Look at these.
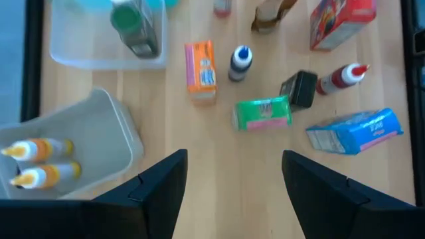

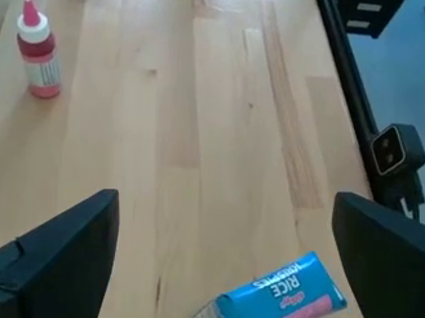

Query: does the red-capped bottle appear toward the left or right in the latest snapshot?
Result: left
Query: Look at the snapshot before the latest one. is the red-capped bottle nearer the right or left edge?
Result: right
